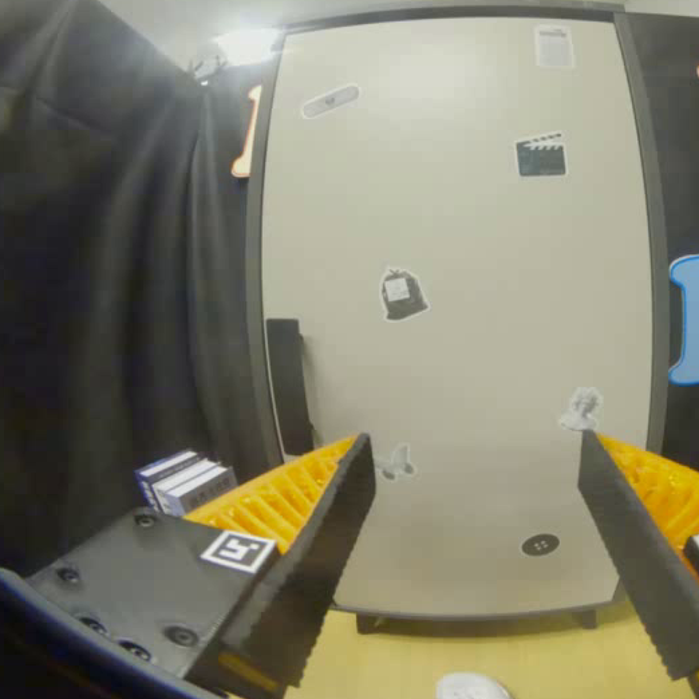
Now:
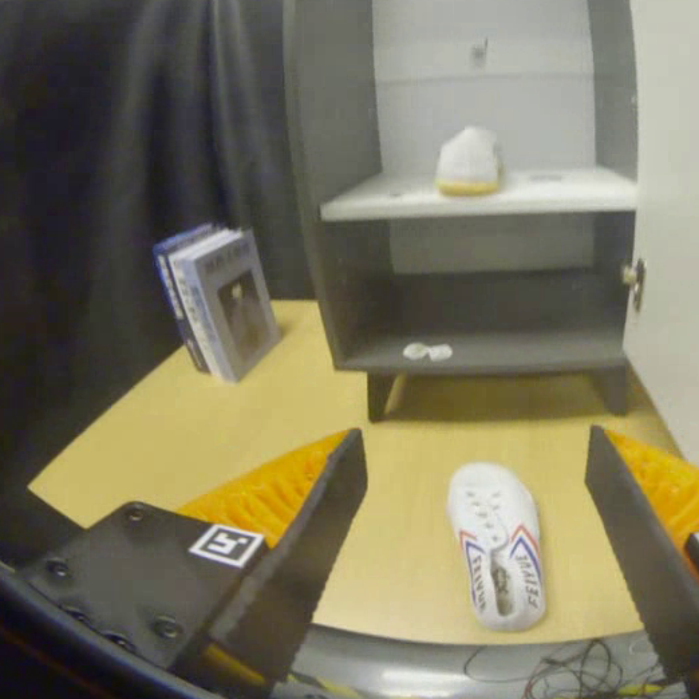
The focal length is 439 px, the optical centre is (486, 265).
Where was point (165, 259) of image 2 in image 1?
[149, 485]
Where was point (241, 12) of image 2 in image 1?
[219, 205]
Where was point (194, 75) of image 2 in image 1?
[172, 273]
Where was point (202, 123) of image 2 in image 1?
[181, 324]
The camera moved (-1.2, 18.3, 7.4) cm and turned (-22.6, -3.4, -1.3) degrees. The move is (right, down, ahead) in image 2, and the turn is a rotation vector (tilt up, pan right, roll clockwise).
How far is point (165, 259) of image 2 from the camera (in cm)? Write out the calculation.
Match in image 1: (149, 485)
Lens distortion: too large to triangulate
Depth by eye ≈ 53.2 cm
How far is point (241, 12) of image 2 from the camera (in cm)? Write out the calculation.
Match in image 1: (219, 205)
Lens distortion: too large to triangulate
Depth by eye ≈ 79.0 cm
